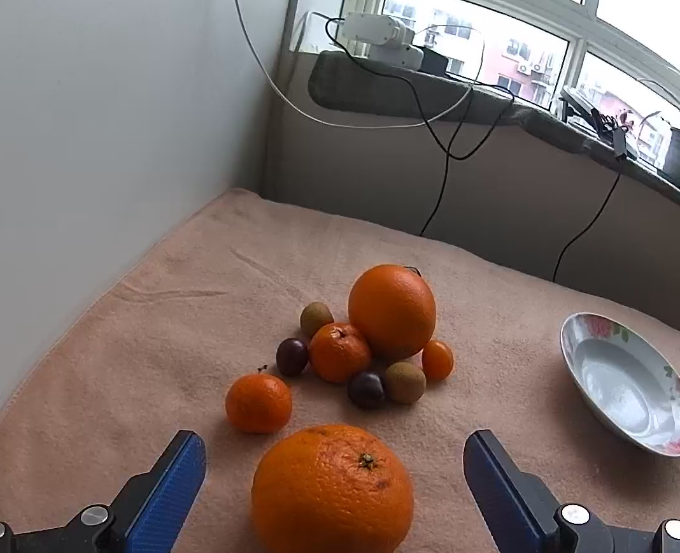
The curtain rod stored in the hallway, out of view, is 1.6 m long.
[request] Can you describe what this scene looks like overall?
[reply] Assorted fruit sits on a pinkish fabric surface in the corner of a room, with a dish off to the right. Behind it, cables hang from a ledge beneath a window that looks out on other buildings. Two gripper fingers reach in from the bottom of the view.
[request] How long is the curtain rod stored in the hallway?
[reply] The curtain rod in the hallway is 1.6 m long.
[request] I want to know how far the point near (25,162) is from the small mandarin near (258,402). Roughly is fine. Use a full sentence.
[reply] In the real scene, the point near (25,162) and the small mandarin near (258,402) are separated by 188 millimetres, point to point.
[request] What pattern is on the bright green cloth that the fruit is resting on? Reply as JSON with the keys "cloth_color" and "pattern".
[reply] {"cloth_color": "pinkish beige, not bright green", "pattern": "none, it looks plain"}
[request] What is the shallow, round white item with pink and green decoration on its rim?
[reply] A floral dish
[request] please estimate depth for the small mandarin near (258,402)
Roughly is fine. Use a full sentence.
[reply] From the viewpoint of this photo, the small mandarin near (258,402) is 194 millimetres away.
